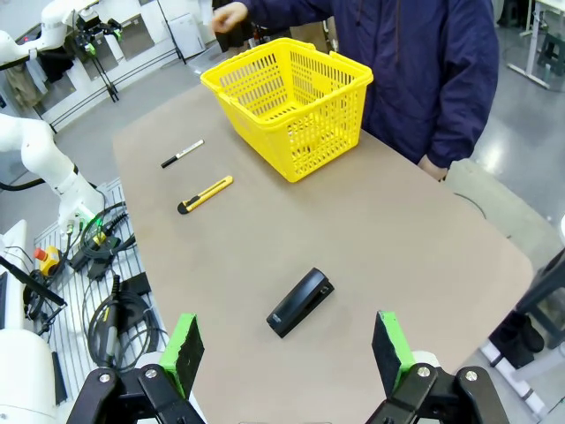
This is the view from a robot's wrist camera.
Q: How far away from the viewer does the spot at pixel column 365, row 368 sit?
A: 16.7 in
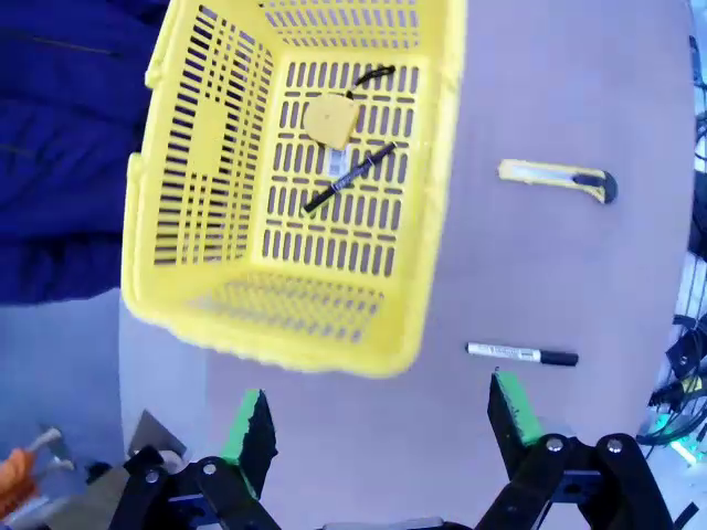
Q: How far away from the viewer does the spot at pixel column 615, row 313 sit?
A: 15.7 in
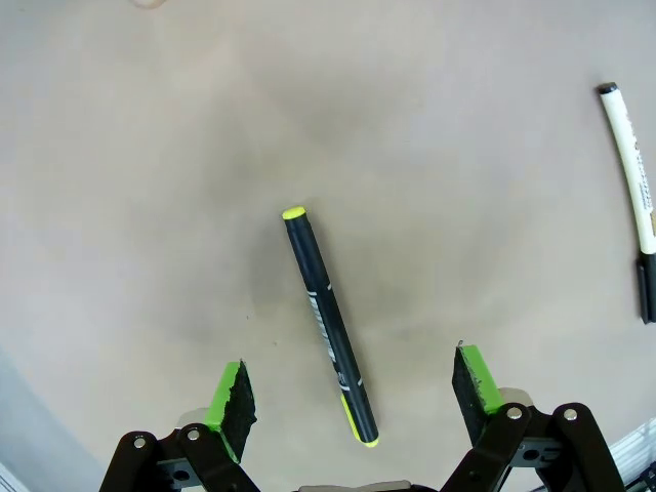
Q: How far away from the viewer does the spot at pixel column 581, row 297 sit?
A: 6.2 in
